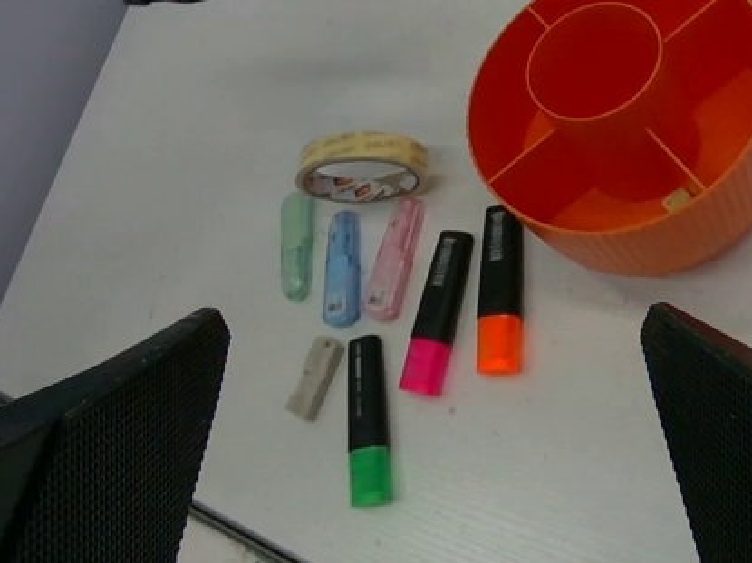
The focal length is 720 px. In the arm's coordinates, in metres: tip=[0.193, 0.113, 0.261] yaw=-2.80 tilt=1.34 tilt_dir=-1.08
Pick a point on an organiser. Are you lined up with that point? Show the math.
Organiser: at (627, 114)
Spot straight below the gripper: (728, 431)
Error right in the image ≈ 0.003 m
Error up in the image ≈ 0.120 m
Image right, in the arm's axes = (cos(yaw), sin(yaw)) = (cos(-2.80), sin(-2.80)) = (-0.942, -0.335)
Image up, in the arm's axes = (-sin(yaw), cos(yaw)) = (0.335, -0.942)
Move = error right × image right + error up × image up = 0.003 × (-0.942, -0.335) + 0.120 × (0.335, -0.942) = (0.037, -0.114) m
Goal = tip + move = (0.193, 0.113) + (0.037, -0.114) = (0.230, -0.001) m
Distance to move = √(0.037² + (-0.114)²) = 0.120 m
Lined up (within 0.02 m)? 0.120 ≥ 0.02, so no
